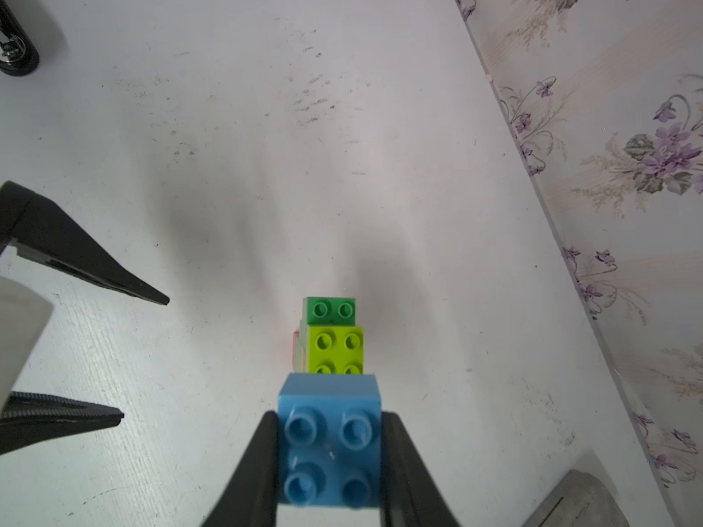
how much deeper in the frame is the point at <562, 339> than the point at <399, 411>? 70 mm
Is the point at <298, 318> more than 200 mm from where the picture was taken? yes
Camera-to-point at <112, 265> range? 149 mm
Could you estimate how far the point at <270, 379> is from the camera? 301 mm
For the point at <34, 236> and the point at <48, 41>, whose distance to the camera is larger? the point at <48, 41>
